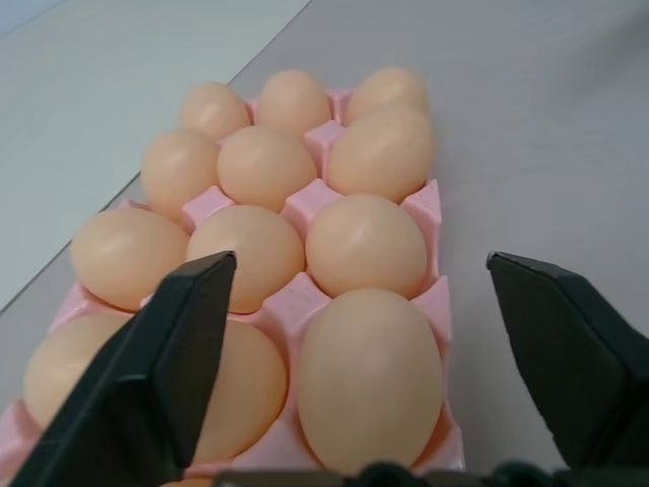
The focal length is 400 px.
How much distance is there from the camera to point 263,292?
122 mm

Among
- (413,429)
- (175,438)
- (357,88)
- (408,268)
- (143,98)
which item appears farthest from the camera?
(143,98)

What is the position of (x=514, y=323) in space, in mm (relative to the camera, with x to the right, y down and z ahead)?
(44, 18, 93)

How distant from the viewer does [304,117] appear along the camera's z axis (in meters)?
0.182

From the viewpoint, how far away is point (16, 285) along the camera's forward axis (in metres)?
0.192

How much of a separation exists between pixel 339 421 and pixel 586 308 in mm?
56

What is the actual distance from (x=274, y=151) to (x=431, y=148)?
60mm

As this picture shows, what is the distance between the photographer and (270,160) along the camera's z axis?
0.152 metres

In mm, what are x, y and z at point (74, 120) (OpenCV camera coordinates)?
(-190, -96, 298)

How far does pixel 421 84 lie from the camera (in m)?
0.181

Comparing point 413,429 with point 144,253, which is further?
point 144,253

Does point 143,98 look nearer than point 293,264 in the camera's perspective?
No

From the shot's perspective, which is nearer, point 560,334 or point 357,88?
point 560,334

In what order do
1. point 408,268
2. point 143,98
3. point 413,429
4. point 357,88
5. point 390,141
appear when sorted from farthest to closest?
point 143,98, point 357,88, point 390,141, point 408,268, point 413,429

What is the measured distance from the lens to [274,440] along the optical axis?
0.098m

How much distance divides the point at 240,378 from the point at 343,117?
134 millimetres

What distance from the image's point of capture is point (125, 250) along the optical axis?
0.134m

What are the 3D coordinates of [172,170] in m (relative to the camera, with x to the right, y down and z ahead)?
(-0.062, -0.031, 0.162)

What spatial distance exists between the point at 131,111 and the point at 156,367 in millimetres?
286

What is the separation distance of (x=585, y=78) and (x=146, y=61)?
337 millimetres

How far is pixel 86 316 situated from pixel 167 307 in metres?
0.068

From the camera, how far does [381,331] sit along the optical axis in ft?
0.321

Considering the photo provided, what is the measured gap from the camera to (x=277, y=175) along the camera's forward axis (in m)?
0.151
